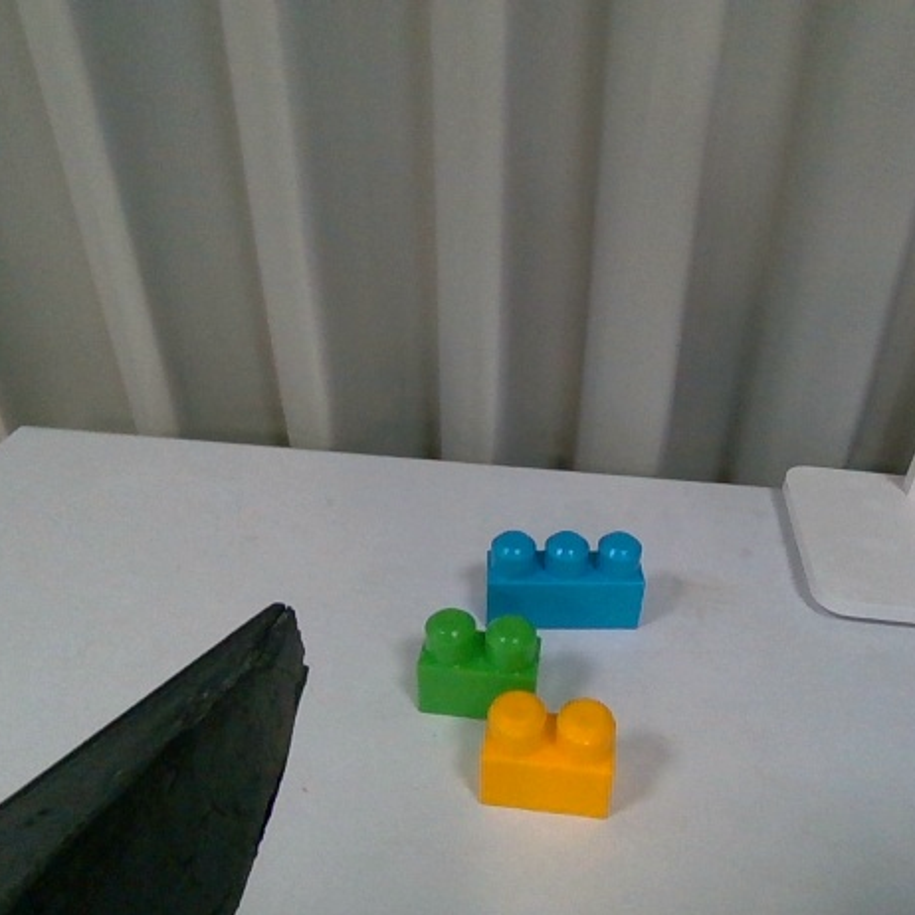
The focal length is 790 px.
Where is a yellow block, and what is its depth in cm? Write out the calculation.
Position in the image: (545, 763)
Edge pixels: (484, 745), (614, 761)
Apparent size = √((614 − 484)² + (761 − 745)²) = 131 px
Real size ≈ 6.1 cm
Distance from the camera = focal length × real size / apparent size = 790 × 6.1 / 131 = 36.8 cm
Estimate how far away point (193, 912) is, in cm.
7.6
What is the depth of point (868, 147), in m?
0.557
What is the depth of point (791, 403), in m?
0.662
